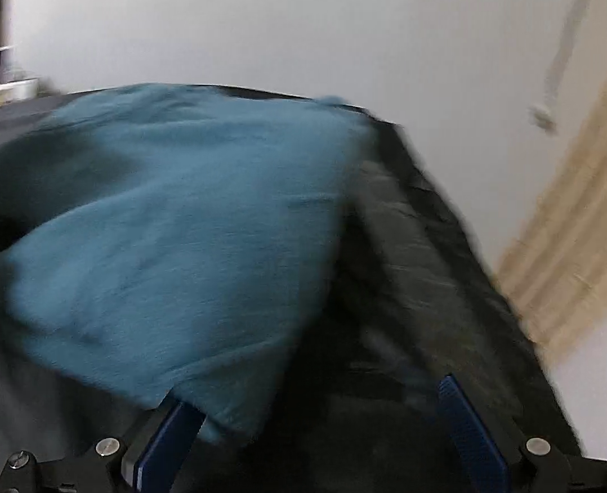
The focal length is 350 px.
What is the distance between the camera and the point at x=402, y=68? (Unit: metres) 0.691 m
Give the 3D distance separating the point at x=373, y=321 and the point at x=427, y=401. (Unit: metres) 0.055 m
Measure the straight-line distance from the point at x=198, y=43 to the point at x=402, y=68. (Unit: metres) 0.511 m
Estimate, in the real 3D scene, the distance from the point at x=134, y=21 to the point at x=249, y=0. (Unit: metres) 0.345 m
